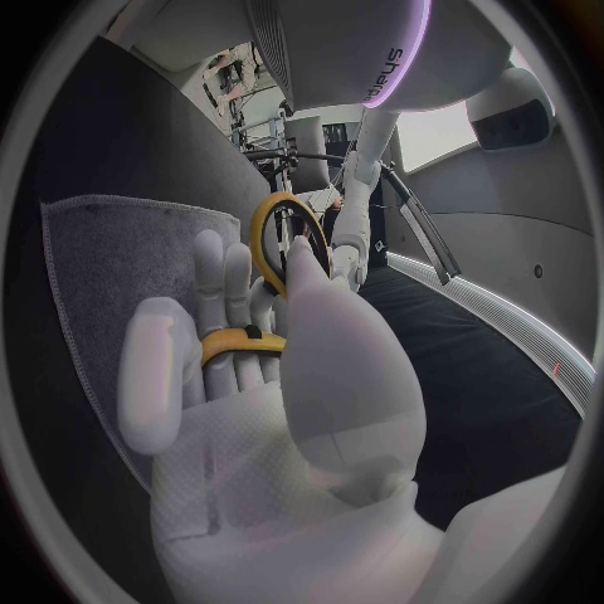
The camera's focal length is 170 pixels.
<question>Distance of the spot at pixel (238,125) from the lens? Round it. Say it as you would aloud.</question>
<answer>one hundred eighty-nine centimetres</answer>
<question>Please report the distance between the lens and the spot at pixel (415,329). Round it. Say it as you would aloud.</question>
<answer>one hundred twenty-four centimetres</answer>
<question>quick q: the spot at pixel (408,180) farther from cam than the spot at pixel (330,131)?</question>
<answer>nope</answer>
<question>how far the spot at pixel (408,180) from the spot at pixel (238,125)
Round it. Say it as you would aloud.</question>
<answer>two hundred forty-nine centimetres</answer>
<question>Say the depth of the spot at pixel (414,288). Round it. Say it as you would aloud.</question>
<answer>one hundred eighty centimetres</answer>
<question>Of the spot at pixel (398,149) and the spot at pixel (228,164), which has the smaller depth?</question>
<answer>the spot at pixel (228,164)</answer>
<question>how far the spot at pixel (415,329) from the spot at pixel (398,149)
Round it. Say it as you would aloud.</question>
<answer>two hundred two centimetres</answer>
